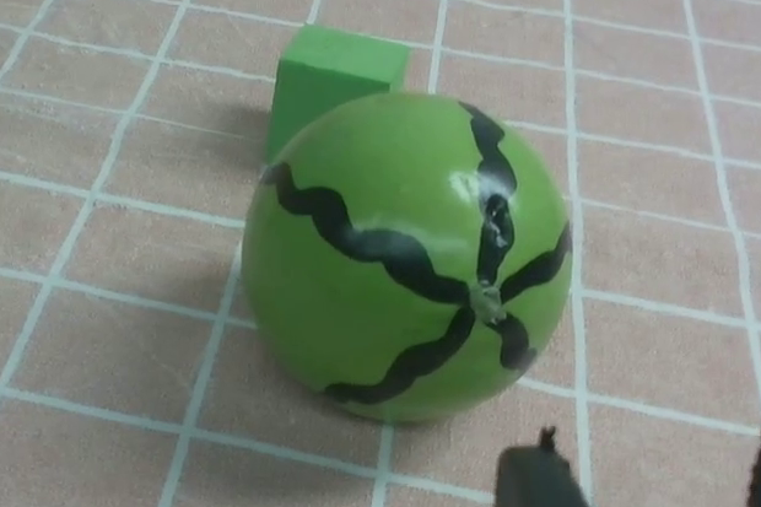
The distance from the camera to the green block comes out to 32 cm.
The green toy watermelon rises 8 cm from the tabletop.
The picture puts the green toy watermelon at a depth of 23 cm.
